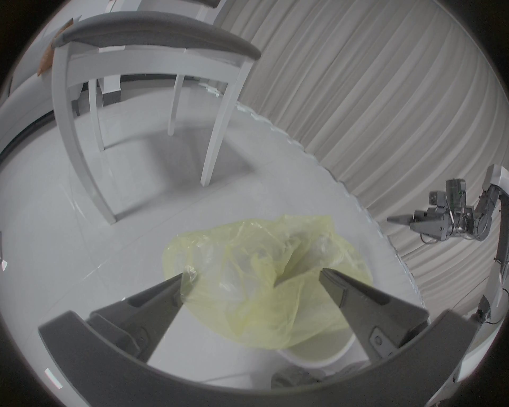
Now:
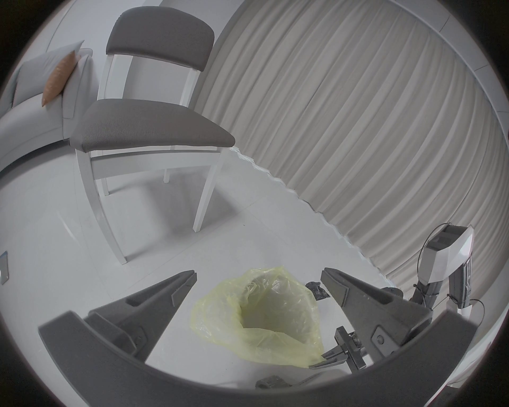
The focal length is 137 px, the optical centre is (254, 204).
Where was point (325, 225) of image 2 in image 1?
[346, 196]
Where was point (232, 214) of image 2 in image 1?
[246, 171]
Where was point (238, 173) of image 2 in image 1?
[253, 132]
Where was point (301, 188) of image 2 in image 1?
[322, 153]
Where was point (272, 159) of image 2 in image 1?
[291, 121]
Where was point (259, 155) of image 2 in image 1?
[277, 115]
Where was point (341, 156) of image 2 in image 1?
[367, 121]
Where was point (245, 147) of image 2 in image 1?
[261, 107]
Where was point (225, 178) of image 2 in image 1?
[239, 135]
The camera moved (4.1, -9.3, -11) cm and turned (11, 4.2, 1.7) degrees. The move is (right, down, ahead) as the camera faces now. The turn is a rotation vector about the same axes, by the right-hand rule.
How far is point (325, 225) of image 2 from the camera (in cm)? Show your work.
In image 1: (346, 196)
Lens distortion: too large to triangulate
Estimated depth ≈ 125.6 cm
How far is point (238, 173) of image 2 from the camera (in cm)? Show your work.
In image 1: (253, 132)
Lens distortion: too large to triangulate
Estimated depth ≈ 118.1 cm
